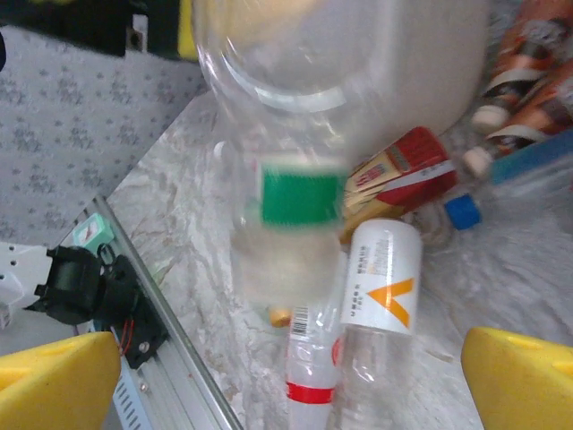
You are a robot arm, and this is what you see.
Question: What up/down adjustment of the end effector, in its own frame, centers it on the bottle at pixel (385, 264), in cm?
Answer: 9.8 centimeters down

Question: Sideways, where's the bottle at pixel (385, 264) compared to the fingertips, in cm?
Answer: 8.6 centimeters right

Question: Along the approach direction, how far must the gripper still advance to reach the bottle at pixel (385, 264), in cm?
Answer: roughly 19.0 centimeters

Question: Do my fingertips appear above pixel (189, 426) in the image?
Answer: yes

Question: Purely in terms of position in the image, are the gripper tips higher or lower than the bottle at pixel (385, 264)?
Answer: lower

